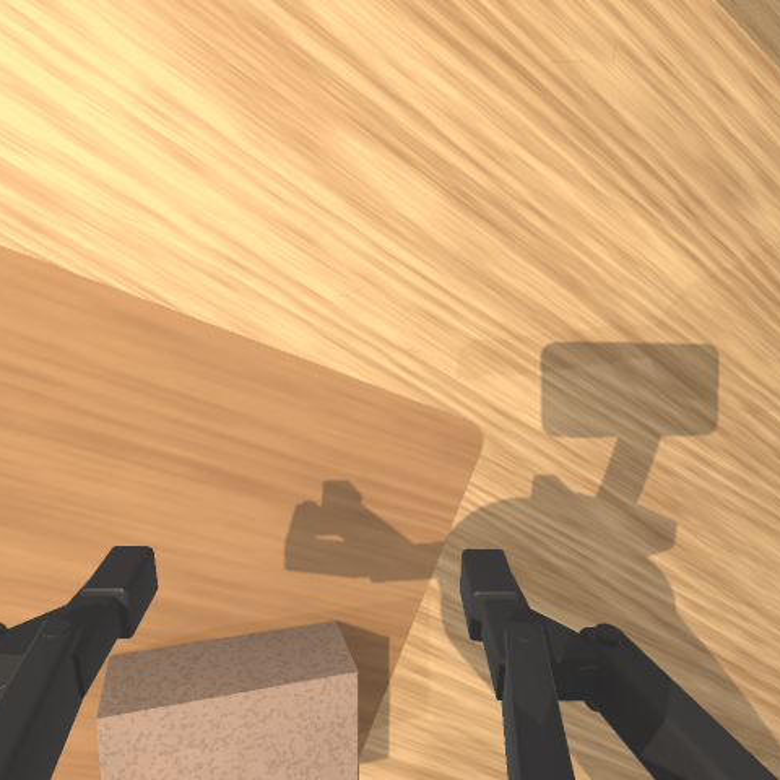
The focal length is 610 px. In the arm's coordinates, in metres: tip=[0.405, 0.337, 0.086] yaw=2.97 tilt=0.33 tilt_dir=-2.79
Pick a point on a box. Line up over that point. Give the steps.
Box: pixel (233, 709)
Going straight down, the gripper lands at: (251, 438)
Gap right in the image ≈ -0.014 m
Gap up in the image ≈ -0.098 m
Image right, in the arm's axes = (cos(yaw), sin(yaw)) = (cos(2.97), sin(2.97)) = (-0.985, 0.171)
Image up, in the arm's axes = (-sin(yaw), cos(yaw)) = (-0.171, -0.985)
Move = gap right × image right + gap up × image up = -0.014 × (-0.985, 0.171) + (-0.098) × (-0.171, -0.985) = (0.031, 0.094) m
Target = tip + move = (0.405, 0.337) + (0.031, 0.094) = (0.436, 0.431) m
Length of the move = √(0.031² + 0.094²) = 0.099 m
Already lined up (within 0.02 m)? 0.099 ≥ 0.02, so no
